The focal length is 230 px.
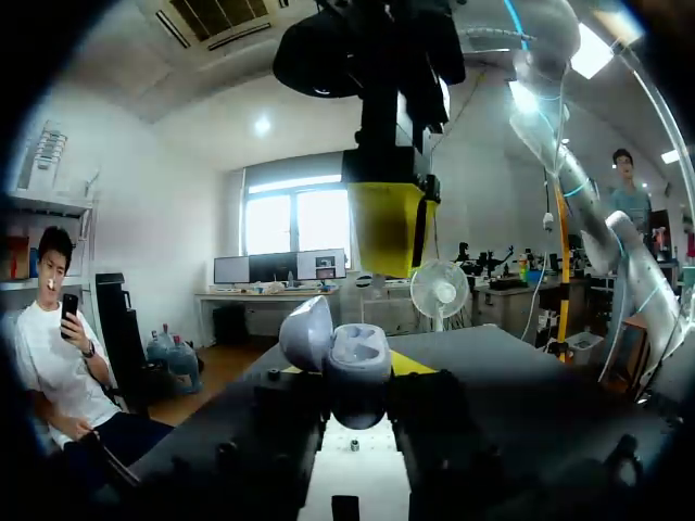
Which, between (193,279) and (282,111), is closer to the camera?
(282,111)

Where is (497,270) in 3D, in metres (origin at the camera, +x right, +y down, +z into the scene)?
(1.610, 0.062, 2.277)

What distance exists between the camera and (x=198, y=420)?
222 mm

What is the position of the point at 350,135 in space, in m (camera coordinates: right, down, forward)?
(-0.091, -1.575, 2.445)

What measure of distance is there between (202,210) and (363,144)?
3.225 m

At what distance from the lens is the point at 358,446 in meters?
0.205

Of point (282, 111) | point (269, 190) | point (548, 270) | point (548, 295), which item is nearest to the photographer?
point (548, 295)

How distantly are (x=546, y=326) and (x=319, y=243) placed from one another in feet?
8.800

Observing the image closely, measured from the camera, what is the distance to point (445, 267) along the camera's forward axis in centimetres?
117.4

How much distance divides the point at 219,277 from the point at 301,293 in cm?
132.7

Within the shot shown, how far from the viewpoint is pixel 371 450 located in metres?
0.199

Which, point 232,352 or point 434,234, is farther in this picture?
point 434,234

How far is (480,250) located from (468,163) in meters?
1.204

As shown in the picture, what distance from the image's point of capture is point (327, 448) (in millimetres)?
204

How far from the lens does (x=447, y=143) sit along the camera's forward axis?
2659 millimetres

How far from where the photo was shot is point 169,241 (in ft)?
6.214

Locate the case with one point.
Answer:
[355,368]

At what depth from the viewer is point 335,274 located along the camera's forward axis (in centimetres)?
258.8
